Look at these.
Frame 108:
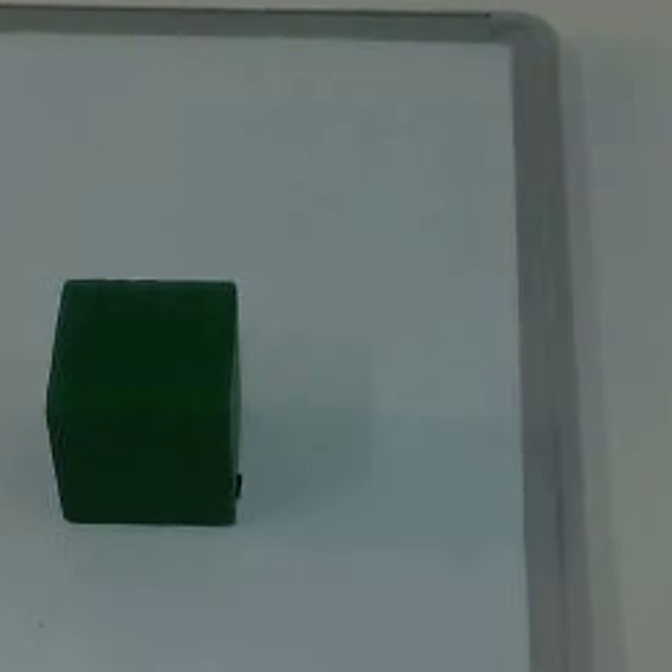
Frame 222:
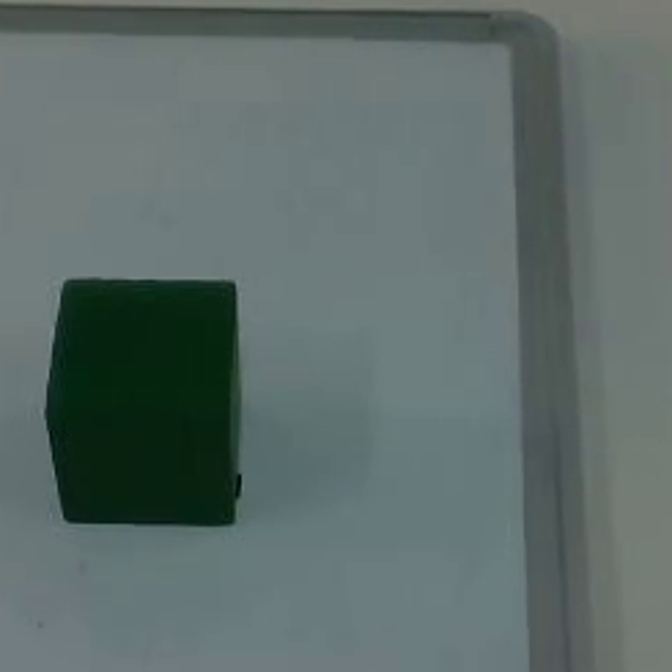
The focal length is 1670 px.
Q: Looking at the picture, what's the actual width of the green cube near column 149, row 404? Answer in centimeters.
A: 5.0 centimetres
